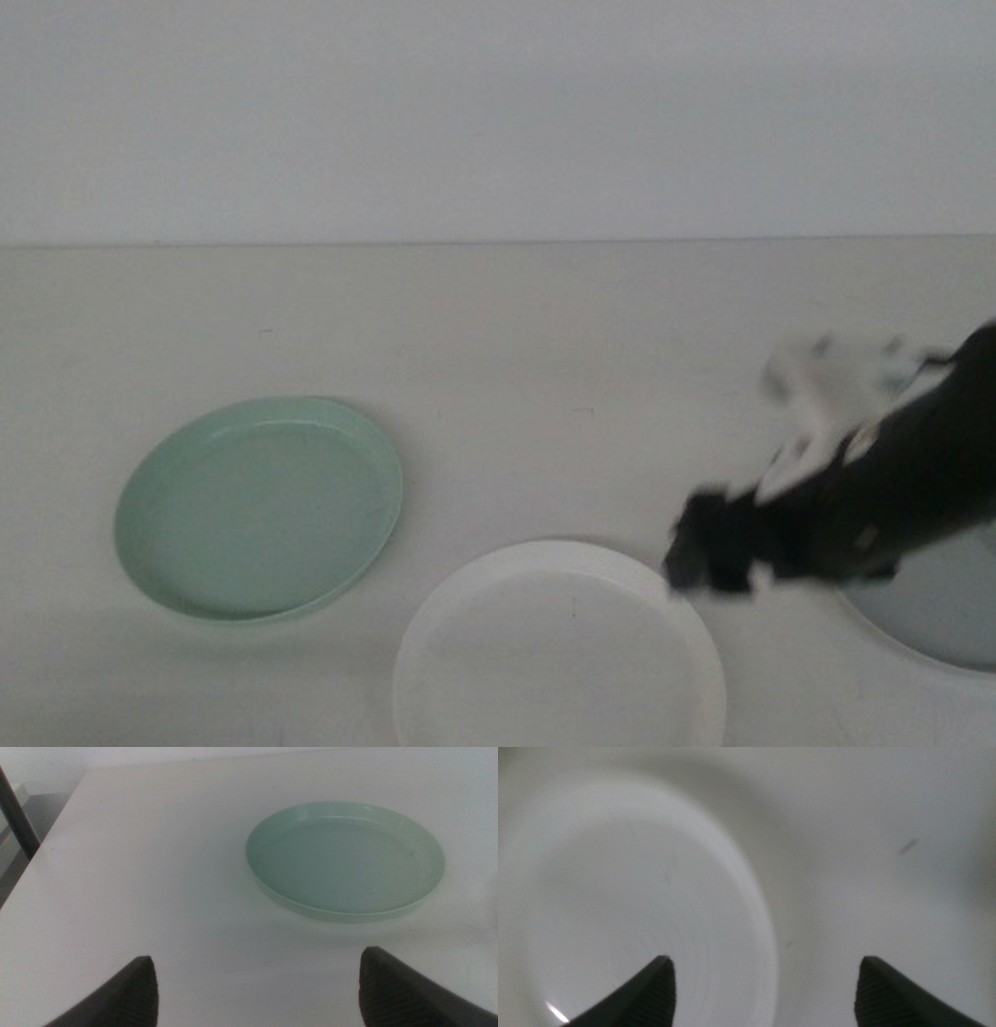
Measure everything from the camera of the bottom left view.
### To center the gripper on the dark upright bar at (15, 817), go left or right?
Left.

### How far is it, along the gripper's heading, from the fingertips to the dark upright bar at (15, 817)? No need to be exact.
Approximately 11 inches.

